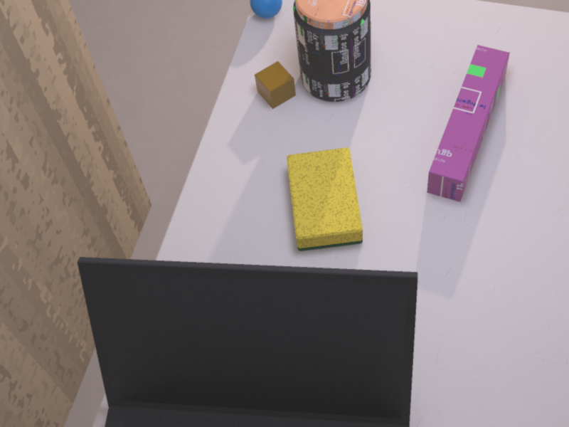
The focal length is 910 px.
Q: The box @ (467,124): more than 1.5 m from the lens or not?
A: No.
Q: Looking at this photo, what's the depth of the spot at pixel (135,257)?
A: 1.894 m.
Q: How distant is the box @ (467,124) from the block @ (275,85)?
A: 0.234 m.
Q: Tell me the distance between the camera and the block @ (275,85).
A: 1.092 m.
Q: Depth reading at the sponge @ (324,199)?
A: 1.009 m.
